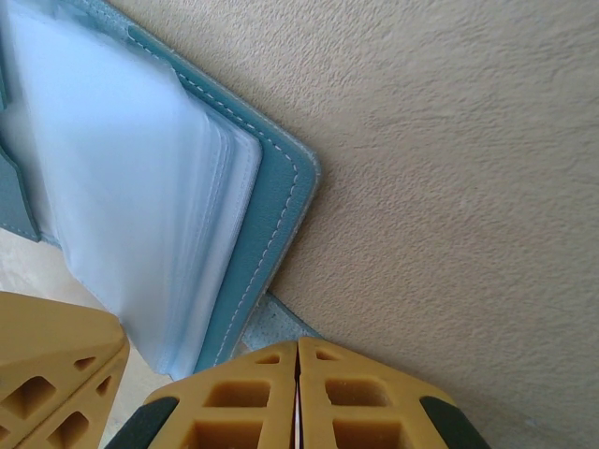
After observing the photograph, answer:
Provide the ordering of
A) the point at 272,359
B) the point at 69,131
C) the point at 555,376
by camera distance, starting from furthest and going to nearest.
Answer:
the point at 69,131
the point at 272,359
the point at 555,376

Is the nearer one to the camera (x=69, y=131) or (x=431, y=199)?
(x=431, y=199)

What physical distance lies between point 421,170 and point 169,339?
0.09 metres

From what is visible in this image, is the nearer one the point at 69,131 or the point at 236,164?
the point at 236,164

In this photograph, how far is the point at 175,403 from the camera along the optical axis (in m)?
0.06

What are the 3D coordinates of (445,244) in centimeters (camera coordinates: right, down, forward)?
(2.5, 0.4, 6.3)

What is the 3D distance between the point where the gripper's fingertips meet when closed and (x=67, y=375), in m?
0.07

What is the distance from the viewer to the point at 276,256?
0.263ft

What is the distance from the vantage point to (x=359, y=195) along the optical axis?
0.07m

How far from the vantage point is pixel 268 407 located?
0.200ft

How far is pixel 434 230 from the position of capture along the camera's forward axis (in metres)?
0.06

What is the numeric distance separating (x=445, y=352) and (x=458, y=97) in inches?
1.85

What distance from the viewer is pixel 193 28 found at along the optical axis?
0.08m

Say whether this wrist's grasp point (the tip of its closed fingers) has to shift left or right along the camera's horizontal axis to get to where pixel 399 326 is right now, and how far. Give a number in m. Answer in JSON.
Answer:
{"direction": "right", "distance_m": 0.020}

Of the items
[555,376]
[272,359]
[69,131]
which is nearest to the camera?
[555,376]

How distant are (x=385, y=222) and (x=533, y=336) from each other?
0.03 metres

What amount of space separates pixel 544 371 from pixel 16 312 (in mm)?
132

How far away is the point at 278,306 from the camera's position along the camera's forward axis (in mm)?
92

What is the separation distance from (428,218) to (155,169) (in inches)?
2.44

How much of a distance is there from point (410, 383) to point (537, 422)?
2.3 centimetres

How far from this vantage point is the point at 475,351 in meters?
0.07

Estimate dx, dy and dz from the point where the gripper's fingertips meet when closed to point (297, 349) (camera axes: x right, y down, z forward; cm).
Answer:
(-0.1, -0.5, -1.0)

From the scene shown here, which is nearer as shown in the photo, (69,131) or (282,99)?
(282,99)

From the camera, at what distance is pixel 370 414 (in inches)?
2.33

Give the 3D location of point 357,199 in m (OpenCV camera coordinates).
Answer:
(0.012, -0.004, 0.070)

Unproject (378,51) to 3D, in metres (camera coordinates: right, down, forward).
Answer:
(0.013, -0.027, 0.058)

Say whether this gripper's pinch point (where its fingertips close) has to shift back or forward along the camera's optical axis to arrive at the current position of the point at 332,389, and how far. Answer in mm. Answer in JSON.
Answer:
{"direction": "back", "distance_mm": 22}
